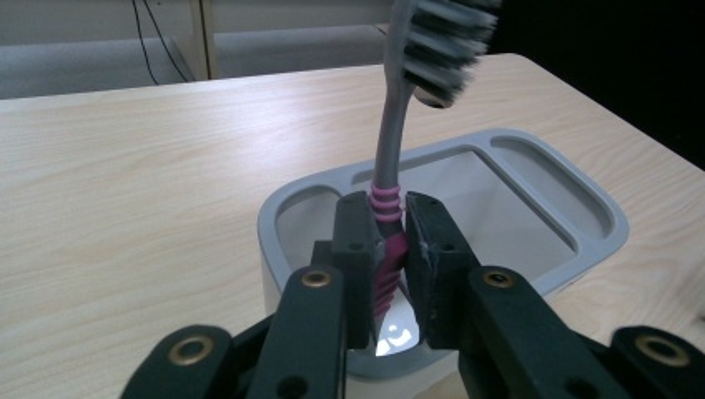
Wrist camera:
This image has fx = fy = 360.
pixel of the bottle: not in view
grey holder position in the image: column 531, row 157
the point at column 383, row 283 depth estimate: 9.9 cm
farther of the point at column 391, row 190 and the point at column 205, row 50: the point at column 205, row 50
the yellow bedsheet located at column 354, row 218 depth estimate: not in this picture
